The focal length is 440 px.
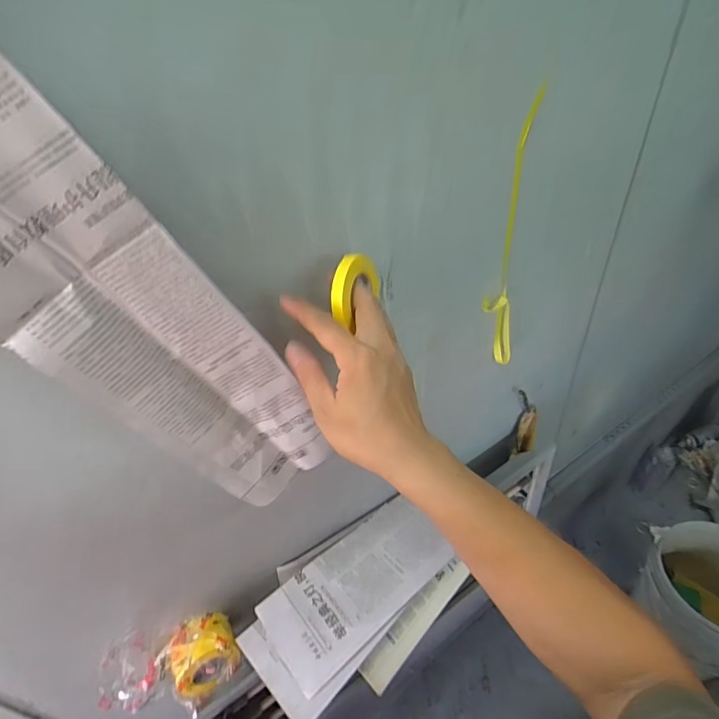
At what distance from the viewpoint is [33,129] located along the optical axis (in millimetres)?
244

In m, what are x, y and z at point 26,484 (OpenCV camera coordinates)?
(-0.265, 0.099, 0.347)

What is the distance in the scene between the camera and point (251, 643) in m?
0.534

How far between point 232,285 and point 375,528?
43.6cm

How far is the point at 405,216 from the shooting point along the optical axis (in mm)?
429

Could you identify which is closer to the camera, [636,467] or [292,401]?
[292,401]

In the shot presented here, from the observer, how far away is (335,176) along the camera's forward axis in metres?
0.366

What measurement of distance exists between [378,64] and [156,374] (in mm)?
311

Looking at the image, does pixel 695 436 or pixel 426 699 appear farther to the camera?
pixel 695 436

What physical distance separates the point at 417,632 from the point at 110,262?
554 millimetres

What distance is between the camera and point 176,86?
28.1 centimetres

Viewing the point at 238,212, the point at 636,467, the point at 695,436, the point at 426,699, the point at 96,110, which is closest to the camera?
the point at 96,110

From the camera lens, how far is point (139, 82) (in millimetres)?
270

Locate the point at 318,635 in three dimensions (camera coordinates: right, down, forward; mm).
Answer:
(-49, 333, 527)

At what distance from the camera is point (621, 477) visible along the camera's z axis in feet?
5.155

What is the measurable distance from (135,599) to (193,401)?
0.278 metres

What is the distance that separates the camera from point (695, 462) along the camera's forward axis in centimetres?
175.1

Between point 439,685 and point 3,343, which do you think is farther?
point 439,685

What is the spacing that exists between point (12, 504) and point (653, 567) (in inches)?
56.77

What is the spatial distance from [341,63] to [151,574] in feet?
1.746

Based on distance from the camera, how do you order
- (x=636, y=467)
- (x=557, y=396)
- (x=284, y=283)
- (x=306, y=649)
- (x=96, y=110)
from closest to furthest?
1. (x=96, y=110)
2. (x=284, y=283)
3. (x=306, y=649)
4. (x=557, y=396)
5. (x=636, y=467)

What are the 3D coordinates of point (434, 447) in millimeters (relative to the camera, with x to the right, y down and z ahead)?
(58, 68, 338)

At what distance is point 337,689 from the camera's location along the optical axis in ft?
1.612
